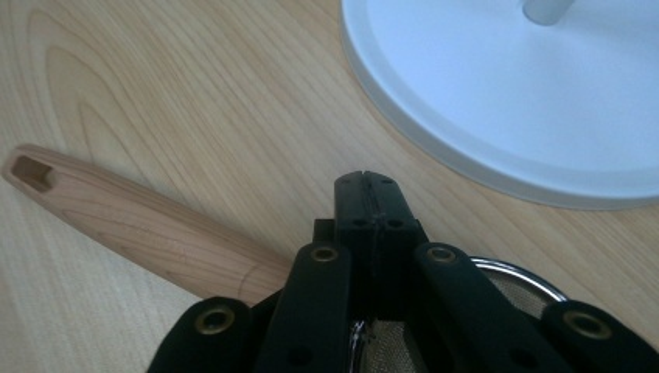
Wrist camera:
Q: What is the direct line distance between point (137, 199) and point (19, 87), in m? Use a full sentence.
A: Measured point to point, point (137, 199) and point (19, 87) are 0.094 meters apart.
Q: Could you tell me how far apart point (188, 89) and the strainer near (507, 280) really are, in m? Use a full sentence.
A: The real-world distance between point (188, 89) and the strainer near (507, 280) is approximately 0.148 meters.
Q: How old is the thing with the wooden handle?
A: I can't tell its age from a photo.
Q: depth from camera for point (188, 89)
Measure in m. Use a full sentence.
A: Judging by eye, point (188, 89) is 0.153 meters from the camera.
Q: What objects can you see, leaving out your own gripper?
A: A wooden-handled mesh strainer and a round white base with a post, on a wood-grain surface.
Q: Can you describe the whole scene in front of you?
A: My black gripper is in front of a pale wood-grain surface, with its jaws closed or nearly closed. A wooden handle extends to the left, and a metal rim with fine mesh is partly hidden behind the gripper. At the upper right is part of a round white base with a post rising from it.
